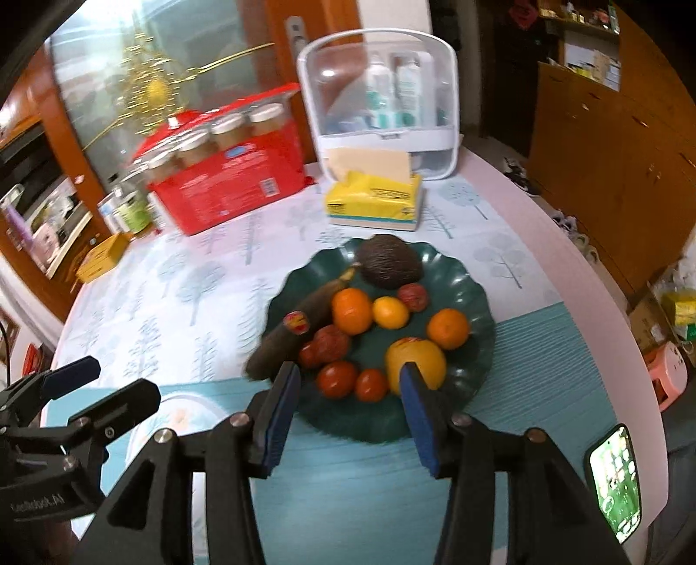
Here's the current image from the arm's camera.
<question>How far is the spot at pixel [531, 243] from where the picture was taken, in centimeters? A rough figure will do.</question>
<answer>around 32 centimeters</answer>
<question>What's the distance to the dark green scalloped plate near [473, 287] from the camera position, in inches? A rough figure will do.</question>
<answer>around 10 inches</answer>
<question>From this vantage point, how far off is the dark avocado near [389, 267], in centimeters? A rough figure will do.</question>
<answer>around 27 centimeters</answer>
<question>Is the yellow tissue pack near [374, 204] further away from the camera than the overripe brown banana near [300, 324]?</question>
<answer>yep</answer>
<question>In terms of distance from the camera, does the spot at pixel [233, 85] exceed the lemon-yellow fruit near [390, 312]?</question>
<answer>yep</answer>
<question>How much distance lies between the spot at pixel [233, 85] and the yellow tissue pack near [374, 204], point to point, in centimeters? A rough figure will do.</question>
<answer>around 48 centimeters</answer>
